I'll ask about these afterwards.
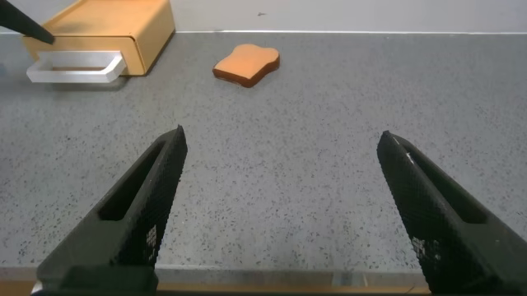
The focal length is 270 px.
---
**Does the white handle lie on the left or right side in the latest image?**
left

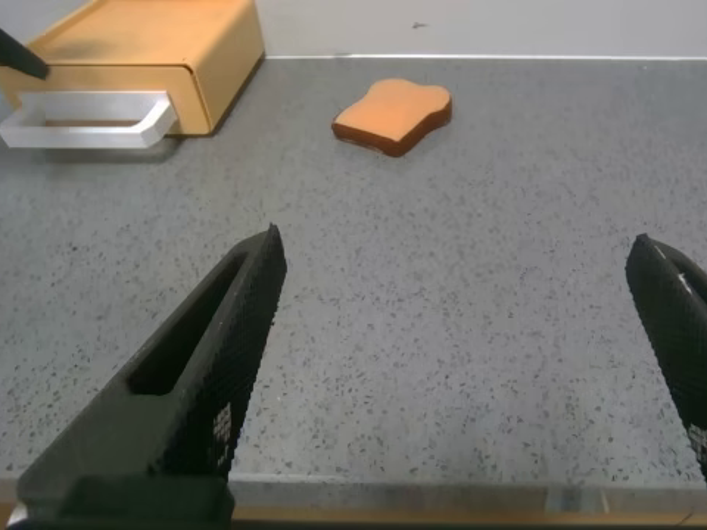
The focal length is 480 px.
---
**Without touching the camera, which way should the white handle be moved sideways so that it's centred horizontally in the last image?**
right

